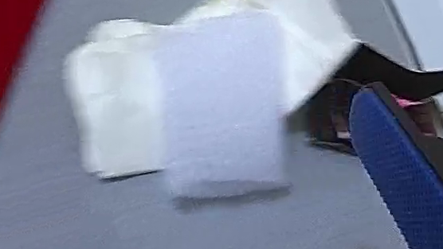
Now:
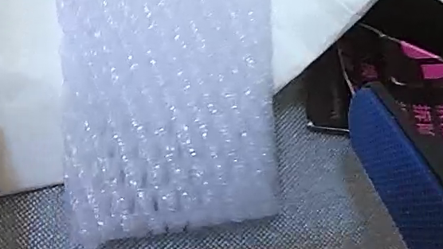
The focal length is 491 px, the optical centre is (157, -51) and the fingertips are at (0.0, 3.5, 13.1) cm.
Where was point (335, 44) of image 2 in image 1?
[326, 86]
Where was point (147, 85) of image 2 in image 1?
[209, 110]
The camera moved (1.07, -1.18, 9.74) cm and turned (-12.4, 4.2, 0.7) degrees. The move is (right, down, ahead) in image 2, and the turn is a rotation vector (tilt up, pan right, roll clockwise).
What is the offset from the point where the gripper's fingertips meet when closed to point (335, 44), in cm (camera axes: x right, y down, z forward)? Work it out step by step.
Same point in image 1: (326, 86)
Lens distortion: too large to triangulate
Estimated depth: about 16.3 cm
Right of the camera: about 6.3 cm
Down from the camera: about 3.3 cm
Offset = (right, down, depth) - fingertips = (6.3, 3.3, 16.3) - (0.0, 3.5, 13.1) = (6.3, -0.2, 3.2) cm
Between the fingers? no
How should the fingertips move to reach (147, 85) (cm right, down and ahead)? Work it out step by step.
Same point in image 1: (209, 110)
Lens distortion: small
Corrected for the turn = (209, 110) rotated by (12.4, -4.2, -0.7) degrees = (172, -2)
Parallax in y = -2 - 85 = -87 px
Pixels from centre = -2 - (-51) = 49 px
Depth = (focal length * move down - pixels from centre * move ahead) / parallax = (491 * (-1.18) - 49 * 9.74) / (-87) = (-579.38 - 477.26) / (-87) = -1056.64 / (-87) = 12.1 cm
Right of the camera = (x - centre x) * depth / focal length = (147 - 157) * 12.1 / 491 = -0.2 cm
Down from the camera = (y - centre y) * depth / focal length = (85 - (-51)) * 12.1 / 491 = 3.4 cm
Offset = (right, down, depth) - fingertips = (-0.2, 3.4, 12.1) - (0.0, 3.5, 13.1) = (-0.2, -0.1, -1.0) cm
Between the fingers? yes
